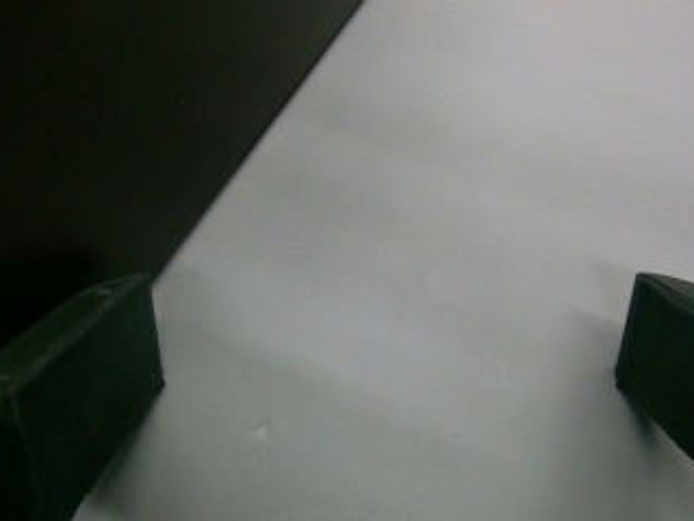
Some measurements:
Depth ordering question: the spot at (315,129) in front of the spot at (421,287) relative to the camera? Nope.
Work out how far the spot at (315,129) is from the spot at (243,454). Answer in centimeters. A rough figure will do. 10
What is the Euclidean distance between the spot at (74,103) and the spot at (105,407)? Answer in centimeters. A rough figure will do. 6
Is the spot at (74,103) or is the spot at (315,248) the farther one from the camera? spot at (315,248)
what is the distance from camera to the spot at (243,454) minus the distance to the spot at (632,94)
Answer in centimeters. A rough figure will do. -4
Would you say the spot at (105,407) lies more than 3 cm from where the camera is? Yep.
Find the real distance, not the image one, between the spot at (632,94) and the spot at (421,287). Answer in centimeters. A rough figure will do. 10
